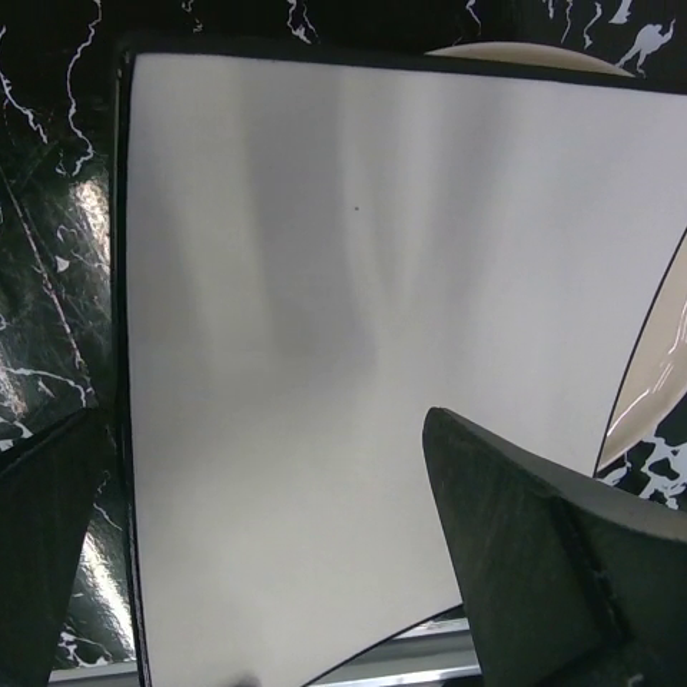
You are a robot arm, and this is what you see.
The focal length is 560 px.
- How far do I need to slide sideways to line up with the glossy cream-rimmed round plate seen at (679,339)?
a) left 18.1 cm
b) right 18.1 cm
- b
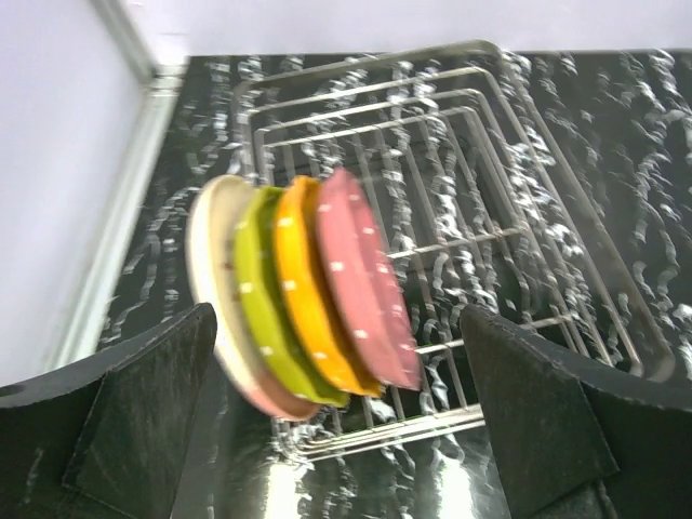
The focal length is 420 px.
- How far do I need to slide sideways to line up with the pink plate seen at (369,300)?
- Right 1.6 cm
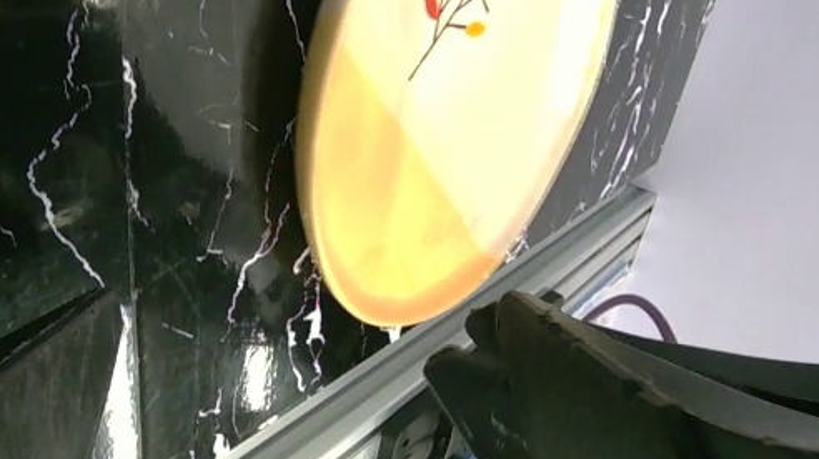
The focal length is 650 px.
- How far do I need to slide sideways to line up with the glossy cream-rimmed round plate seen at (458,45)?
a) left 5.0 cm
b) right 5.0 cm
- b
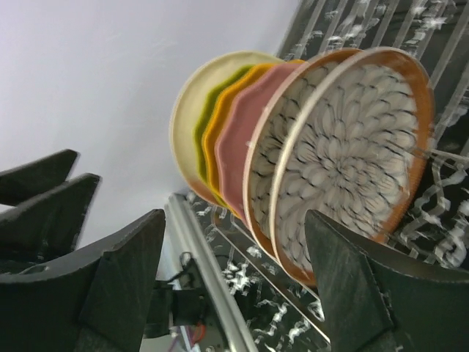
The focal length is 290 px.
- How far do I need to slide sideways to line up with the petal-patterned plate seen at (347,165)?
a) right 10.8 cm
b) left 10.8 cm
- a
